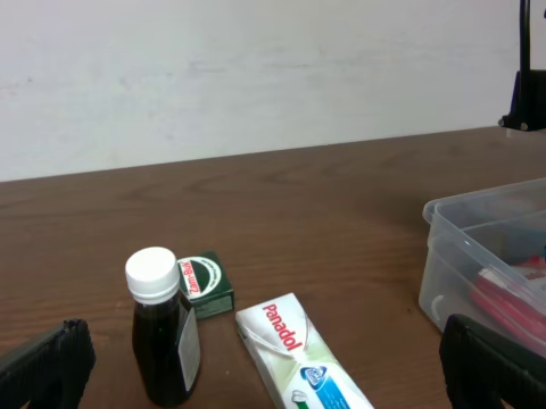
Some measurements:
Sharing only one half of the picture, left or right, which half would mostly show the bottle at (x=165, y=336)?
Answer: Left.
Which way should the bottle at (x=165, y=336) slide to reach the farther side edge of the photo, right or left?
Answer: Right.
